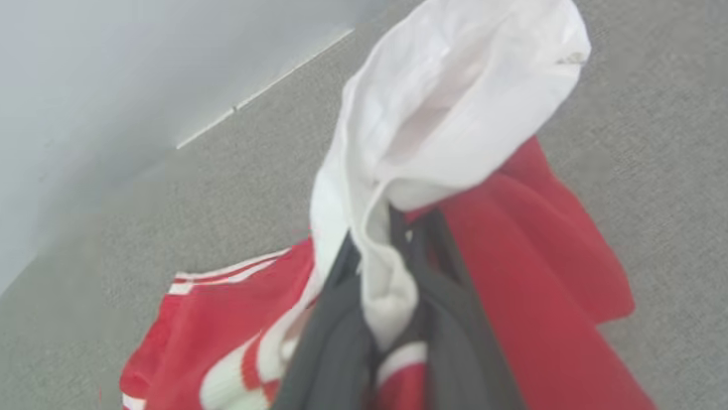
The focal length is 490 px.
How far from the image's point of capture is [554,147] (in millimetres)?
280

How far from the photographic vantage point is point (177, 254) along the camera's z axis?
34.8 cm

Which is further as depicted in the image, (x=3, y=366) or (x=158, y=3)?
(x=158, y=3)

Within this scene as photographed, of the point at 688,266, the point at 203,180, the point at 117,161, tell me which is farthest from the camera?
the point at 117,161

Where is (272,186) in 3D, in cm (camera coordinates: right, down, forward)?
(-6.2, -1.4, 34.0)

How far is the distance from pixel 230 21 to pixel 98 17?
0.393 ft

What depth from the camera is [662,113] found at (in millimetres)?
265

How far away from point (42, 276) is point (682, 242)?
0.440 meters

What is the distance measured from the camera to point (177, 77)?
540 millimetres

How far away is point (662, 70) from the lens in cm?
27.1

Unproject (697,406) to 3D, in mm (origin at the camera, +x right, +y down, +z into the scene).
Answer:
(164, 100, 226)

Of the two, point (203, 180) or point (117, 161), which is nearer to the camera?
point (203, 180)

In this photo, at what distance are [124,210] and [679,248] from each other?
37.4 centimetres

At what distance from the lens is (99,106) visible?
0.528m

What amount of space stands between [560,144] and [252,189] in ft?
0.677

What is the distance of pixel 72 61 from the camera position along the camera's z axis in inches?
18.44

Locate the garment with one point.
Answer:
(568, 347)

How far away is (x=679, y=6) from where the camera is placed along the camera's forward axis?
0.918ft
